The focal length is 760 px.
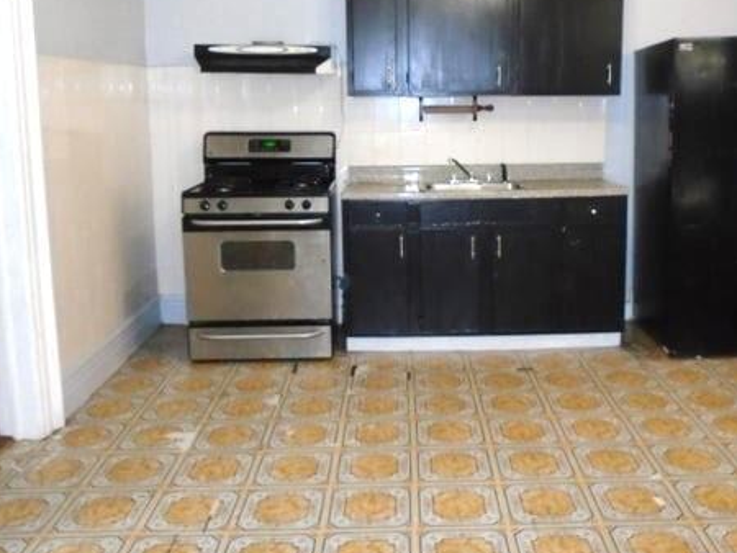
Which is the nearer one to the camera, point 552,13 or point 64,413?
point 64,413

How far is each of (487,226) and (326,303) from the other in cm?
95

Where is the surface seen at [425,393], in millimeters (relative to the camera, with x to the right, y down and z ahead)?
(272, 556, 3664)

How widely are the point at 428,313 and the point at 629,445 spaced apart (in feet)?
4.71

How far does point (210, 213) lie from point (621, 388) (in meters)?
2.25

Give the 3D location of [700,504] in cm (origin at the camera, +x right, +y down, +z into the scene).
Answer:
(113, 78, 258)

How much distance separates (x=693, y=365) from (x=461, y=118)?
1924 millimetres

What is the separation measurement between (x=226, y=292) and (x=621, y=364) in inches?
83.0

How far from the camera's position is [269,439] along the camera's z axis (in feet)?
10.6

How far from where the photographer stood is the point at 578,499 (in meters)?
2.65

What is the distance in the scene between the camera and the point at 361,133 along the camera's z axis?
180 inches

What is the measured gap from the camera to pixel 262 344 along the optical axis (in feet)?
13.6

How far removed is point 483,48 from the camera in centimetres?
411

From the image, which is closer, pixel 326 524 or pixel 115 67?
pixel 326 524

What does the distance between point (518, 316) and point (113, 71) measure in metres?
2.54

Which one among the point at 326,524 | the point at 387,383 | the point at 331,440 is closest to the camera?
the point at 326,524

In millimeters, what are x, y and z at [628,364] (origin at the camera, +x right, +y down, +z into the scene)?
(1363, 460, 3955)

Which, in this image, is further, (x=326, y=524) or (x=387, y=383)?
(x=387, y=383)

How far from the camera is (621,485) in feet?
8.96

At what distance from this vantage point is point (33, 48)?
3.08m

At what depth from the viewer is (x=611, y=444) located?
10.0ft

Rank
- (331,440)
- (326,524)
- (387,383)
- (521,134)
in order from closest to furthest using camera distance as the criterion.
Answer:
(326,524), (331,440), (387,383), (521,134)

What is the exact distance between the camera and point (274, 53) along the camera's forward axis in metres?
4.08
